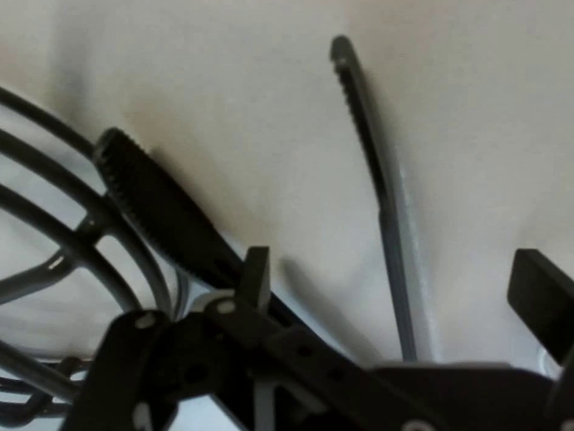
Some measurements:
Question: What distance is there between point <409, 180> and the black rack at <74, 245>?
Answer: 10.5 centimetres

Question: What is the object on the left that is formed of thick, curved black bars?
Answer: A black wire rack or basket

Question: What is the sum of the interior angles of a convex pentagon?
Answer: The interior angles of a convex pentagon sum to 540 degrees.

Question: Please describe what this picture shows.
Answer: Dark utensils with serrated edges lie on a pale surface beside a black wire rack or basket, with parts of a black gripper in the foreground.

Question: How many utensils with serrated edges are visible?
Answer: Two

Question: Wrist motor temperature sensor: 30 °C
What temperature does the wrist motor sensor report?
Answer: 30 °C

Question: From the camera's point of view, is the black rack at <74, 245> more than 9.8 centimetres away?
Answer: Yes

